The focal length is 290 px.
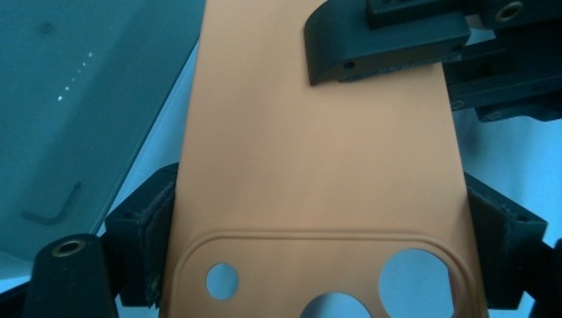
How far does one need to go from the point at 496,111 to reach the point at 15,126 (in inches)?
8.50

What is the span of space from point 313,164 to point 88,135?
0.420 feet

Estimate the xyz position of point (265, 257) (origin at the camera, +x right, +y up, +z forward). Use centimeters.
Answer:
(-0.4, -2.5, 7.2)

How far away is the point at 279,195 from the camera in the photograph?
7.6cm

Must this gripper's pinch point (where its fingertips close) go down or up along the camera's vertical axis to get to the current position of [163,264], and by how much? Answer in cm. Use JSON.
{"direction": "down", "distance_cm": 1.9}

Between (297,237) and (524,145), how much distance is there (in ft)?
0.513

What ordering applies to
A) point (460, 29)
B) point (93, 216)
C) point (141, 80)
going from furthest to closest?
point (141, 80)
point (93, 216)
point (460, 29)

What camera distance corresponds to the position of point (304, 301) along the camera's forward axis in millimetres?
68

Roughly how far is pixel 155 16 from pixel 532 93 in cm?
18.6

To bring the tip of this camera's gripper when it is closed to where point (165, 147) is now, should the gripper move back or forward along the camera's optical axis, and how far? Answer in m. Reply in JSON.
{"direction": "forward", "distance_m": 0.033}

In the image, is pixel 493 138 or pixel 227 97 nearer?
pixel 227 97

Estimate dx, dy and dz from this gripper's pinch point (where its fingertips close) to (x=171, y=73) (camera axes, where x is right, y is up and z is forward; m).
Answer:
(-0.070, 0.055, 0.044)

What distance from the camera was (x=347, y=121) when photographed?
79 mm

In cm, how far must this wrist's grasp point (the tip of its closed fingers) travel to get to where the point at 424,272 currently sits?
7.8

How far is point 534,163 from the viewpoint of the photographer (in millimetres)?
154

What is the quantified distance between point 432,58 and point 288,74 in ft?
0.125

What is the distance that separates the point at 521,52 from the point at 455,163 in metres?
0.059

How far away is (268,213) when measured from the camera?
75mm

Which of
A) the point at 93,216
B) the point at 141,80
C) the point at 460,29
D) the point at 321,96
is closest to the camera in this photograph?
the point at 460,29

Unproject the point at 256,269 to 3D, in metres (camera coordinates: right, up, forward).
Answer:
(-0.006, -0.027, 0.071)

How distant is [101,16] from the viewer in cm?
16.6

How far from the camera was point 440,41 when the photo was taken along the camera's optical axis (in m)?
0.060

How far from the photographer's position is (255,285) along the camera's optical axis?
70 millimetres

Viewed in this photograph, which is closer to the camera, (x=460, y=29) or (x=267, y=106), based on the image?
(x=460, y=29)

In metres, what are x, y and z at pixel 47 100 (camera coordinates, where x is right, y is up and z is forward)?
(-0.124, 0.031, 0.151)

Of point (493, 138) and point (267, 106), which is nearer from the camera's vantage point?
point (267, 106)

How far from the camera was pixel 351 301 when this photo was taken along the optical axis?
4.77 inches
